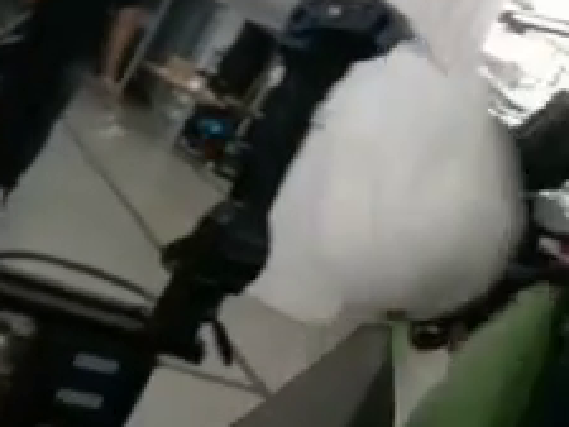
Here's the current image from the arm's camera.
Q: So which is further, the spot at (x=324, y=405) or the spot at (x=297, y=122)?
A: The spot at (x=297, y=122) is further.
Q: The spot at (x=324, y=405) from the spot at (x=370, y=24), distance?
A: Close to 74.2 cm.
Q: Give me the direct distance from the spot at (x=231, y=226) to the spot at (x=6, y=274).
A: It comes to 22.1 cm.
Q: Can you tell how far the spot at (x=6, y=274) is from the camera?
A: Roughly 86.6 cm from the viewpoint.
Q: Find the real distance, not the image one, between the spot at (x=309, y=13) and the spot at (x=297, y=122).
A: ~11.1 cm
